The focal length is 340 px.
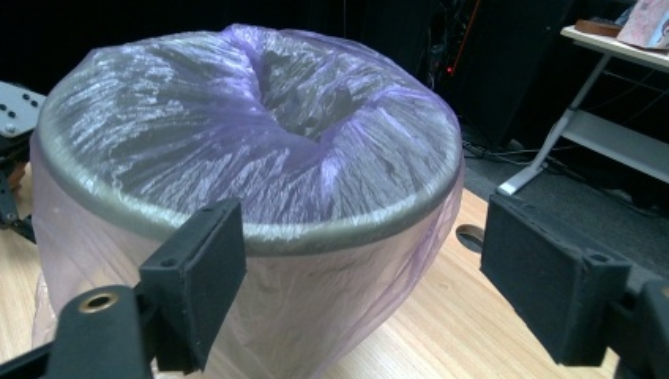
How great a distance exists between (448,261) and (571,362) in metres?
0.332

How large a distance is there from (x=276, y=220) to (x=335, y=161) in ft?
0.125

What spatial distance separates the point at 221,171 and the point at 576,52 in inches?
75.02

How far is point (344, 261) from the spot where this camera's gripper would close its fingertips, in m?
0.032

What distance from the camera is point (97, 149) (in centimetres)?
13.0

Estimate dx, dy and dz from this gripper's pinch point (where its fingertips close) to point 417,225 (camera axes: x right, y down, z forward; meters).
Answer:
(0.026, 0.008, 0.033)

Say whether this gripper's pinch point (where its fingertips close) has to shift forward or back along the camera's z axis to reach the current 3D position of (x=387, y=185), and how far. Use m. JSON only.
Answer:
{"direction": "forward", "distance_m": 0.031}

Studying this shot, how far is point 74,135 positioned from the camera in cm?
13.4

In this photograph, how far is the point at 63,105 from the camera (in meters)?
0.146

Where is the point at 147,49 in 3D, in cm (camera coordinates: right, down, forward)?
(-10.8, -8.1, 19.8)

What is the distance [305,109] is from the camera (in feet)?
0.799

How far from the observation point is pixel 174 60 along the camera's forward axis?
0.203 meters

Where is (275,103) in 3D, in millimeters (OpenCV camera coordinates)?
(-43, -63, 251)

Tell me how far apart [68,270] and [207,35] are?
0.175 metres

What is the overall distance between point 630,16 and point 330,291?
1.488 metres

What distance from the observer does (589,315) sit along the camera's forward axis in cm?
6.5

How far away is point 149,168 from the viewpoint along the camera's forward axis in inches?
5.04

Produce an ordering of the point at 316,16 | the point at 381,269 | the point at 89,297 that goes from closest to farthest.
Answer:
1. the point at 89,297
2. the point at 381,269
3. the point at 316,16

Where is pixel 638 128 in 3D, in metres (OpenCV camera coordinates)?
(1.415, -0.282, 1.584)

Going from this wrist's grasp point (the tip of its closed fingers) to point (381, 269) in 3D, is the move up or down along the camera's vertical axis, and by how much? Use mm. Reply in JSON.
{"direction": "down", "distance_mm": 30}

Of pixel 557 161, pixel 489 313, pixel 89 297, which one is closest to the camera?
pixel 89 297

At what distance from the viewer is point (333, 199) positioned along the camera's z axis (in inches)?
5.15

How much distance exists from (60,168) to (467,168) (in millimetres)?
1832

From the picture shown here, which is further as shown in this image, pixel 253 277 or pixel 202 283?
pixel 253 277

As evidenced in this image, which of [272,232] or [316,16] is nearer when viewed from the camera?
[272,232]

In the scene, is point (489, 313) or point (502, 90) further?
point (502, 90)

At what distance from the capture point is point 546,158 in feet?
6.056
